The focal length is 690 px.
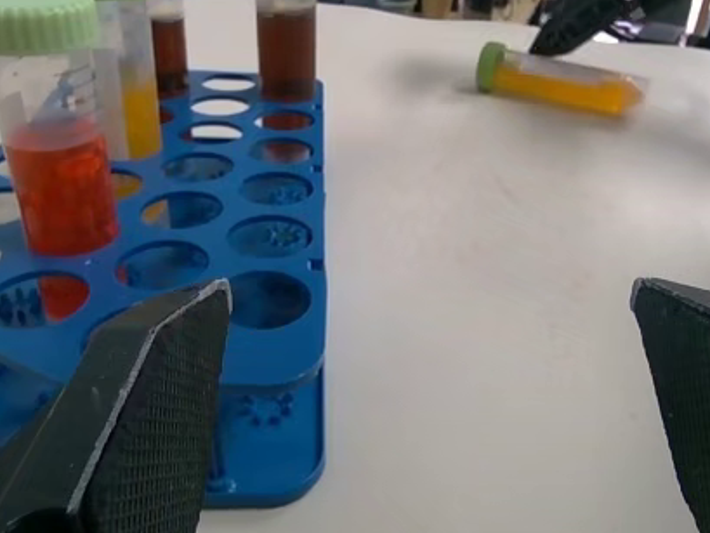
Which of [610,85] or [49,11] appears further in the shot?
[610,85]

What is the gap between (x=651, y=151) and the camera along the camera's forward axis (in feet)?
1.366

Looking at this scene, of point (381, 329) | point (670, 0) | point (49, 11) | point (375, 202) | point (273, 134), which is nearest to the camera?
point (49, 11)

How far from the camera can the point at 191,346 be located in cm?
8.6

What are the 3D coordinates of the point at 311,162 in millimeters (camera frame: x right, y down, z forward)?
(-18, -42, 277)

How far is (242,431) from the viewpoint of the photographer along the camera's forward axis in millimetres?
207

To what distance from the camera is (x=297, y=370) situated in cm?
17.0

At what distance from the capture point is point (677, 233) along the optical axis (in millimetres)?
330

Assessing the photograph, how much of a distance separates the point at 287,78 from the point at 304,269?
0.502 ft

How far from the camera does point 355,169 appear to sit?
0.375 metres

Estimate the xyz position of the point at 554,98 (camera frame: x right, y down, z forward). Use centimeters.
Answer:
(14.2, -12.0, 47.9)

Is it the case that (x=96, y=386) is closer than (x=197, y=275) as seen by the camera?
Yes

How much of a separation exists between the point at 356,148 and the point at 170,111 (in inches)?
4.60

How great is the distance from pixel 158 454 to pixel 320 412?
14.5 cm

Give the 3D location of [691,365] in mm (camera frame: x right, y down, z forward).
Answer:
(42, 12, 84)

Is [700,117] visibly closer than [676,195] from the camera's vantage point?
No

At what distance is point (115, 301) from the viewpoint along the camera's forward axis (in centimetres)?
19.1

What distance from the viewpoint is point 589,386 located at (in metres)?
0.233

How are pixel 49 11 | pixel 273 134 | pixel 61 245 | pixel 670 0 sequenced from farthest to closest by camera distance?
1. pixel 670 0
2. pixel 273 134
3. pixel 61 245
4. pixel 49 11

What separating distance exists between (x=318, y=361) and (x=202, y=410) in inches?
3.37

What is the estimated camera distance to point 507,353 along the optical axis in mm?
247

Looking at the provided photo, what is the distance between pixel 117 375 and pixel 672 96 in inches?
20.98

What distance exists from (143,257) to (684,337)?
170mm
